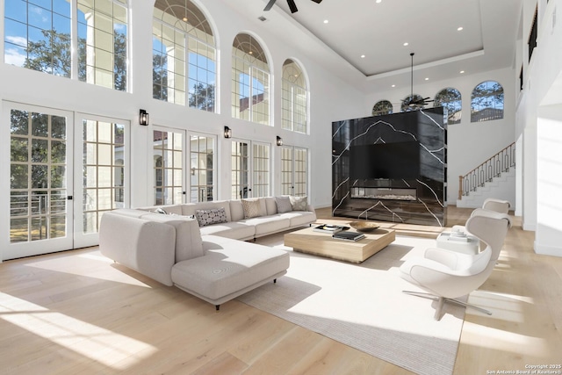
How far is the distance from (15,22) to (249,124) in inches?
185

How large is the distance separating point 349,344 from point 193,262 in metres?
1.59

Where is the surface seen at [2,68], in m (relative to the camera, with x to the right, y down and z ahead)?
(-3.83, -1.64, 3.94)

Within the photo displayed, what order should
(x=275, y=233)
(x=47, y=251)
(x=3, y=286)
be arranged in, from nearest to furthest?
(x=3, y=286) < (x=47, y=251) < (x=275, y=233)

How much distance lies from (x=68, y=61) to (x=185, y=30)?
2590mm

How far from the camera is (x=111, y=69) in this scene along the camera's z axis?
514 centimetres

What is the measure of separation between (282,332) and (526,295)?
259 centimetres

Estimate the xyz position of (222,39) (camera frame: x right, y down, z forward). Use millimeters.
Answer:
(-1398, -3552, 6867)

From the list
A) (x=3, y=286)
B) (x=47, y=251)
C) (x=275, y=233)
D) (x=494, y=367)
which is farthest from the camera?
(x=275, y=233)

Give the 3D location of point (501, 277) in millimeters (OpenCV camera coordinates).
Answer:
(2652, 1086, 3445)

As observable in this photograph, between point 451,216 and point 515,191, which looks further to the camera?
point 515,191

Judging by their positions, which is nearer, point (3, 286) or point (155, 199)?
point (3, 286)

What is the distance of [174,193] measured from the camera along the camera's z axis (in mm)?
6105

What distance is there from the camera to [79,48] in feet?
15.6

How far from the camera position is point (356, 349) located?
6.61 ft

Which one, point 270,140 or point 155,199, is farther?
point 270,140

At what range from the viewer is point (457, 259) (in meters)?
2.82

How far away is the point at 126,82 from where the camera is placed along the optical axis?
5309 millimetres

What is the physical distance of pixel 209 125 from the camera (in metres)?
6.66

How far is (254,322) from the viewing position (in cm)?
238

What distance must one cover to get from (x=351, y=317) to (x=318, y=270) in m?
1.21

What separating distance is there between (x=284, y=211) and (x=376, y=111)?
9.41 metres

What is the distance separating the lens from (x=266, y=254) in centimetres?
308
